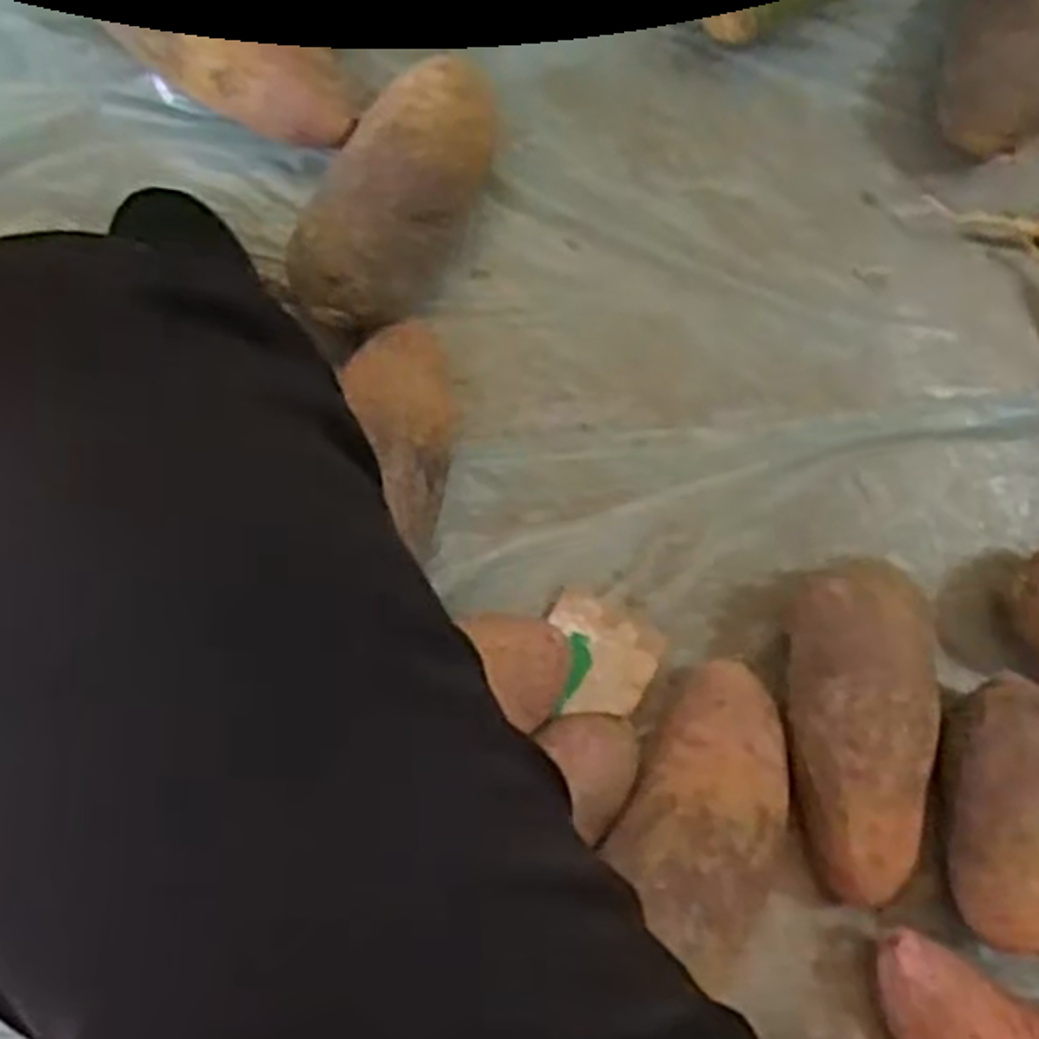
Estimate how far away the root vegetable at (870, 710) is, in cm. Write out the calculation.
Endpoints: (859, 559), (868, 907)
Real size ~ 17.5 cm
Apparent size = sqrt((868 - 859)**2 + (907 - 559)**2) = 348 px
Focal length ~ 1210 px
Depth = focal length * real size / apparent size = 1210 * 17.5 / 348 = 60.8 cm
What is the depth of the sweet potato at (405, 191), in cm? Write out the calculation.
Endpoints: (481, 72), (319, 321)
Real size ~ 15.5 cm
Apparent size = sqrt((481 - 319)**2 + (321 - 72)**2) = 297 px
Depth = focal length * real size / apparent size = 1210 * 15.5 / 297 = 63.1 cm
